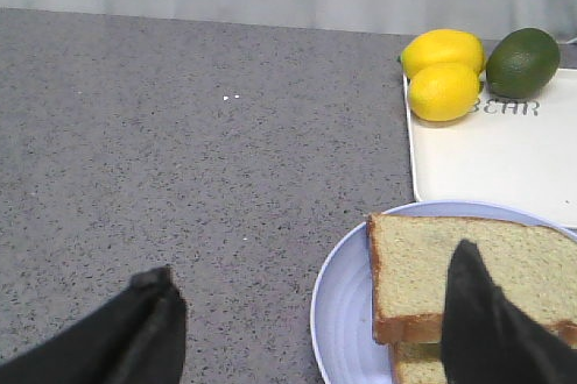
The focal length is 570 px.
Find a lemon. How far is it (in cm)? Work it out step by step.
Position in the image: (443, 92)
Opposite edges: (408, 91), (478, 91)
Span in pixels = 478 - 408 = 70 px
Physical span: about 6.7 cm
Distance = focal length * physical span / span in pixels = 570 * 6.7 / 70 = 54.6 cm
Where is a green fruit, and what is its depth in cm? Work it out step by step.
Position in the image: (523, 63)
Opposite edges: (500, 43), (542, 85)
Span in pixels = sqrt((542 - 500)^2 + (85 - 43)^2) = 59 px
Physical span: about 6.2 cm
Distance = focal length * physical span / span in pixels = 570 * 6.2 / 59 = 59.9 cm
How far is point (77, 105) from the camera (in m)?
0.571
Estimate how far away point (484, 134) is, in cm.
56.1
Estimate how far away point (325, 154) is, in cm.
53.0
